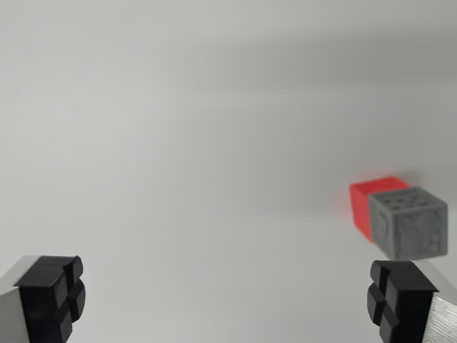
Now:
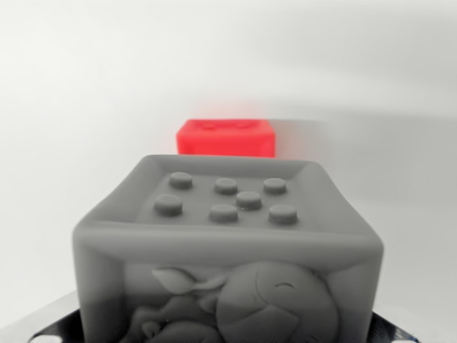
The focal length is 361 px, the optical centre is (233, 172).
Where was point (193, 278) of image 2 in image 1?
out of view
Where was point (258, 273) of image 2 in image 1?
out of view
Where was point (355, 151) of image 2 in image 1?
[445, 184]
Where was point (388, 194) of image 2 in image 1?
out of view
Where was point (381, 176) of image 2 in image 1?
out of view
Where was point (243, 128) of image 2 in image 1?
[390, 187]
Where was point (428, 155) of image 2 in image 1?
out of view
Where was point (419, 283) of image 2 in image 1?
out of view
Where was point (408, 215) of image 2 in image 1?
out of view
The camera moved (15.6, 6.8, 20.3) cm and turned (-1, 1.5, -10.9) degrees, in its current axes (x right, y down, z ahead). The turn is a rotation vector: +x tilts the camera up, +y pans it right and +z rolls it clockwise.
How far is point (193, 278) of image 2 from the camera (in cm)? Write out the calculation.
Match in image 1: out of view, so can't triangulate
Estimated depth ≈ 7.0 cm
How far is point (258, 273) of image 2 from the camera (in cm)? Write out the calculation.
Match in image 1: out of view, so can't triangulate
Estimated depth ≈ 6.9 cm
